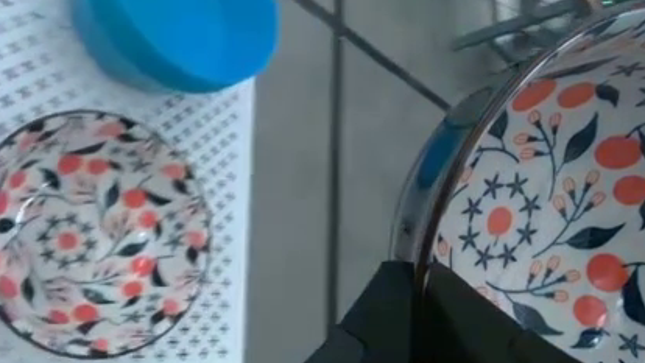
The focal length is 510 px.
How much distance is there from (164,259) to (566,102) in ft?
0.866

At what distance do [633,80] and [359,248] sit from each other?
1.773 m

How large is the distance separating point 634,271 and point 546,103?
0.212 ft

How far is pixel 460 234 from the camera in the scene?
0.474ft

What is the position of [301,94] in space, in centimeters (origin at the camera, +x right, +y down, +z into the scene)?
(-7.2, -31.1, 183.9)

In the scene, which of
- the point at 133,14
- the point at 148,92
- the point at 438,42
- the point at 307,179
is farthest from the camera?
the point at 438,42

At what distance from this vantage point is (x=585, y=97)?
0.146 m

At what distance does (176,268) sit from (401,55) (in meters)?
2.343

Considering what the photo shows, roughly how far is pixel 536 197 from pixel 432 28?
2.952 metres

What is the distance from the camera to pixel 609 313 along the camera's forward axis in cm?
15.4

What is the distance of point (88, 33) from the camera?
32.1 cm

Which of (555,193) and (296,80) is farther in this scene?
(296,80)

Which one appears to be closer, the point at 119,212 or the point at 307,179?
the point at 119,212

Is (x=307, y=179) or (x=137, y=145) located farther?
(x=307, y=179)

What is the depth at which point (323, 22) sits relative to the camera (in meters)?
2.064

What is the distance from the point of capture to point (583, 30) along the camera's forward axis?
116mm

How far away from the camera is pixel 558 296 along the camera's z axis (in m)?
0.155

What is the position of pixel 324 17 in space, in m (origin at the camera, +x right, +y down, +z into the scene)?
(0.014, -0.658, 2.074)

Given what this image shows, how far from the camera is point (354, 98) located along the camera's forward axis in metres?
2.108

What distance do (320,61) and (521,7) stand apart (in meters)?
1.575

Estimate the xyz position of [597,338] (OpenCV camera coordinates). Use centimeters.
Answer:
(8.8, 5.0, 15.2)

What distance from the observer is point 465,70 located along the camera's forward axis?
3164 mm

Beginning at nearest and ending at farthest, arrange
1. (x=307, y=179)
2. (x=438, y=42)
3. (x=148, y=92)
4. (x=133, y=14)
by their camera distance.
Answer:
(x=133, y=14) → (x=148, y=92) → (x=307, y=179) → (x=438, y=42)
